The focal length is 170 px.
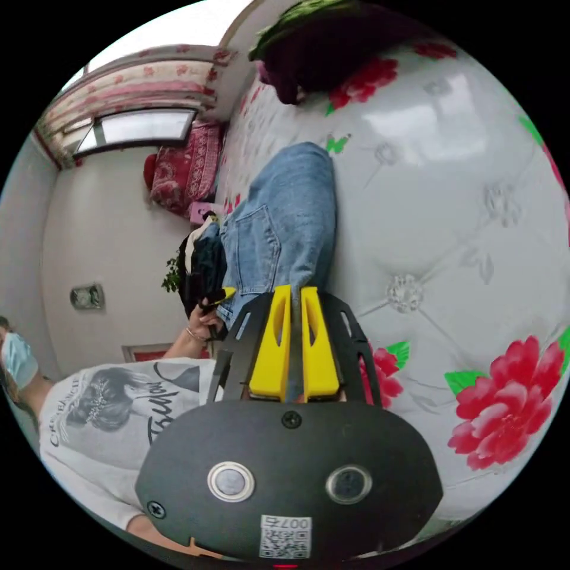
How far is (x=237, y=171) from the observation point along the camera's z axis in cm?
61.3

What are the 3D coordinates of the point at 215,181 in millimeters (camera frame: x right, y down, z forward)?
(-617, -957, 1210)

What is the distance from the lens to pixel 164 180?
1036mm

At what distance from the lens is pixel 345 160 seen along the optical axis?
15.2cm

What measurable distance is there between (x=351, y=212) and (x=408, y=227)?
64mm

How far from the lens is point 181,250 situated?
0.944m

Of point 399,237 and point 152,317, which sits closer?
point 399,237

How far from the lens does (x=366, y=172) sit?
132mm

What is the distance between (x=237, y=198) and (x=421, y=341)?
67.0 cm

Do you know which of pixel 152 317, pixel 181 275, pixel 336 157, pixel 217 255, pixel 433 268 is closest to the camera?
pixel 433 268

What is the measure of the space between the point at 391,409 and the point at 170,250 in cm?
204.2

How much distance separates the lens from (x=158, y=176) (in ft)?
3.310

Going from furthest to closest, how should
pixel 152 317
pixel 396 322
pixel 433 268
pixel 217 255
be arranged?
pixel 152 317
pixel 217 255
pixel 396 322
pixel 433 268

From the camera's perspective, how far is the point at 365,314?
0.487 feet

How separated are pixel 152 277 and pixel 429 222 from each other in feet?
6.934

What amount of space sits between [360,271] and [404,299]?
0.167 ft

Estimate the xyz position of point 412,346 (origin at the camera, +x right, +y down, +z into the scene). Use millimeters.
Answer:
(102, 44, 108)

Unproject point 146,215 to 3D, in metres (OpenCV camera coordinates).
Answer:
(-1.469, -0.797, 1.280)

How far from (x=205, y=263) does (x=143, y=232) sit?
132.9 centimetres

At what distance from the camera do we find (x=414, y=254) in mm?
106

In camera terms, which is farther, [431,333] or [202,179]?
[202,179]

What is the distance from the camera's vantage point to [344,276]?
0.554 feet

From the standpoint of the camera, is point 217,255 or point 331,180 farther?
point 217,255
